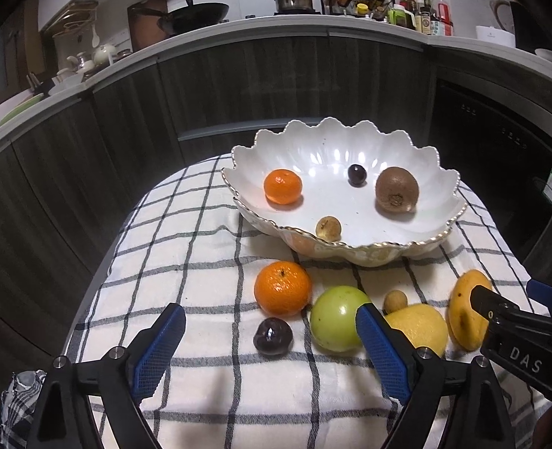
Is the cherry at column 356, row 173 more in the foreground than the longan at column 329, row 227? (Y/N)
N
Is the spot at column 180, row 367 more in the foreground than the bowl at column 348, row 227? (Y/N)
Y
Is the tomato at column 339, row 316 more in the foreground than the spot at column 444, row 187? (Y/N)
Y
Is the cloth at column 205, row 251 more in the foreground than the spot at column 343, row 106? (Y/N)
Y
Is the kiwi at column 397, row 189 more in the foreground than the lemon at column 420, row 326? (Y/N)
N
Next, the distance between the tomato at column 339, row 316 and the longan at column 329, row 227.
About 10 centimeters
